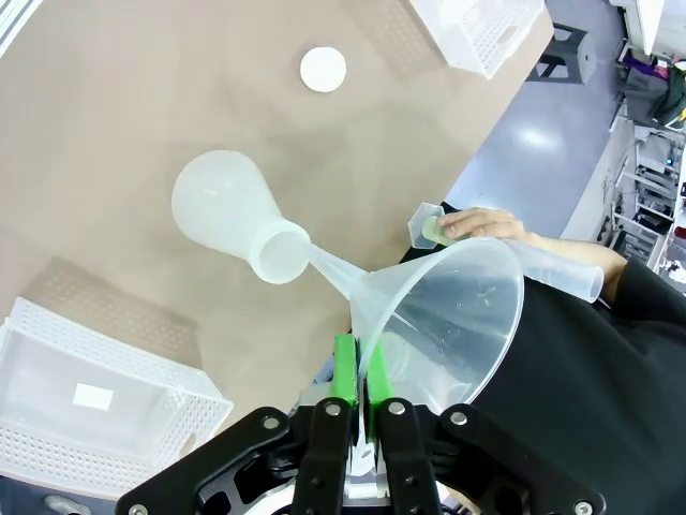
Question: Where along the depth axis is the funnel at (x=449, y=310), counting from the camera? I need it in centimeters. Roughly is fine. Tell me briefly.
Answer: The z-distance from the camera to the funnel at (x=449, y=310) is 18 centimeters.

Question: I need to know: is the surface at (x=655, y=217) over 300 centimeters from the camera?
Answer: Yep.

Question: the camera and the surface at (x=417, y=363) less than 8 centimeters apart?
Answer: Nope.

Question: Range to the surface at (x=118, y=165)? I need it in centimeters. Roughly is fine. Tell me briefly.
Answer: The surface at (x=118, y=165) is at a depth of 33 centimeters.

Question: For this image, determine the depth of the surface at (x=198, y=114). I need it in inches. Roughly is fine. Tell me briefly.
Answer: From the viewpoint of this photo, the surface at (x=198, y=114) is 14 inches away.

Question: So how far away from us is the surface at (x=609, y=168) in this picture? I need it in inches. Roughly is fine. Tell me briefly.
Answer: The range from the camera to the surface at (x=609, y=168) is 138 inches.

